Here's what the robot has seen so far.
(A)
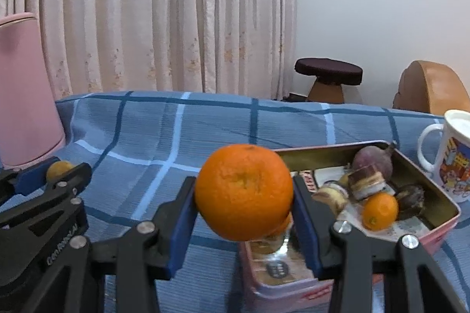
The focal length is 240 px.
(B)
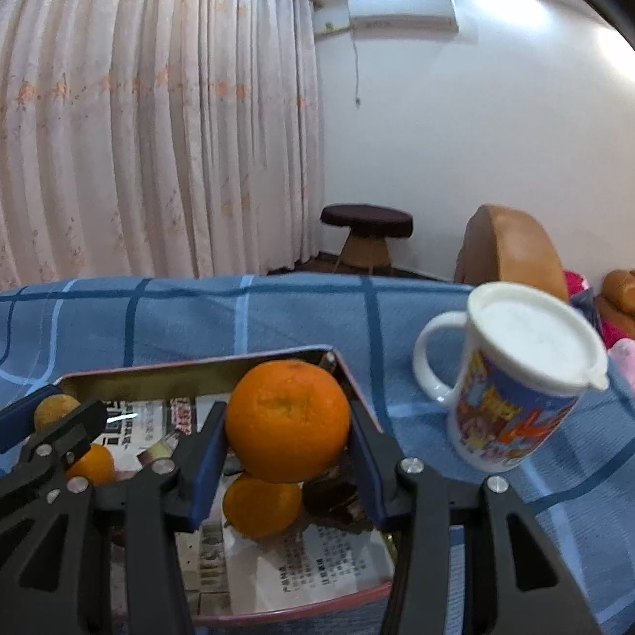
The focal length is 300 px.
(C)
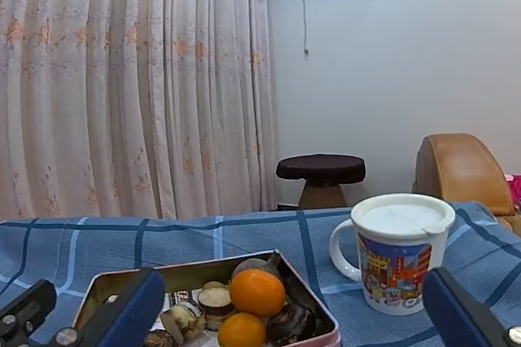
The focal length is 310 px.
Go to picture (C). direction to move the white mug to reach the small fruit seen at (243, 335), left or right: left
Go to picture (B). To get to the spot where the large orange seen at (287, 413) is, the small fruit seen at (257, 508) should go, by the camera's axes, 13 mm to the right, 53 mm up and 25 mm back.
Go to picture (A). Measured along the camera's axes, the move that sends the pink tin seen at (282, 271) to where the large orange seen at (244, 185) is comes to 32 mm to the left, 92 mm up and 65 mm back.
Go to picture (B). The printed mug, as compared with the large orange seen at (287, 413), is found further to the right in the image.
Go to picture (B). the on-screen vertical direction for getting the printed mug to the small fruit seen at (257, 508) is down
